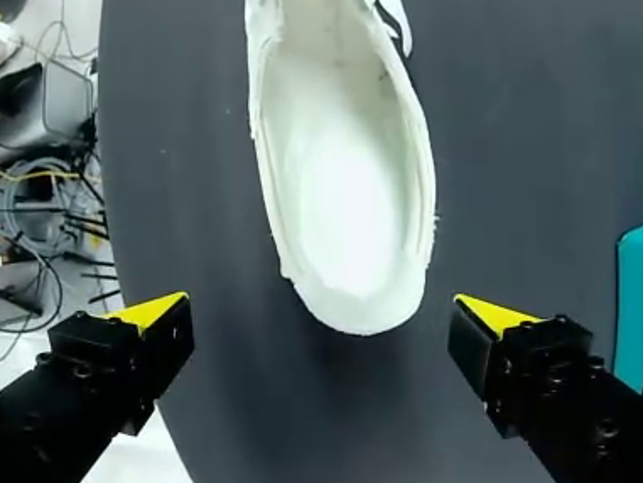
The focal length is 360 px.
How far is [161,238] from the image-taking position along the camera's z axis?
247mm

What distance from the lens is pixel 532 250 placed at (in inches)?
9.28

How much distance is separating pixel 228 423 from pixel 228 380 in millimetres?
43

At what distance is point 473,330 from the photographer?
94 mm

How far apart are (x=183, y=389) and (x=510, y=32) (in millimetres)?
388

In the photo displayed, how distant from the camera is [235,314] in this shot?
0.820 ft

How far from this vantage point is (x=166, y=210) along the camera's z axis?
0.802 ft

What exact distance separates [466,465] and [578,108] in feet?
1.052

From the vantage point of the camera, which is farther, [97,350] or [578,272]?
[578,272]

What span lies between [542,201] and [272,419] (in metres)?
0.265

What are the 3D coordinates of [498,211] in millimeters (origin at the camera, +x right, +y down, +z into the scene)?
(127, -17, 234)

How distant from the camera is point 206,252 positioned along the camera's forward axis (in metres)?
0.246

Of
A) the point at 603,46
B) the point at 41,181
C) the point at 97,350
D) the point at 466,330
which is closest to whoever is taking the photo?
the point at 97,350

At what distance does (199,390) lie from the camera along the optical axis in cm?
25.9

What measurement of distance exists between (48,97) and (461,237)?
1.001 m

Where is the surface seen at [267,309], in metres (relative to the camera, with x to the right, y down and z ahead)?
(-0.038, 0.049, 0.248)

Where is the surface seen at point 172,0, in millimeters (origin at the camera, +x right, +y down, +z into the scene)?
(-126, -192, 227)

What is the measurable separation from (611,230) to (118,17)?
46.8cm

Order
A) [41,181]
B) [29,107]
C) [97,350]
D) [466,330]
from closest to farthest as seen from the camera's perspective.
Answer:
1. [97,350]
2. [466,330]
3. [29,107]
4. [41,181]

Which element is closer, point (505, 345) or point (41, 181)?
point (505, 345)

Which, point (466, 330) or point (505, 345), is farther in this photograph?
point (466, 330)

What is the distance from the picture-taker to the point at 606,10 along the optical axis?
208mm

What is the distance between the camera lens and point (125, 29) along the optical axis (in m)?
0.231
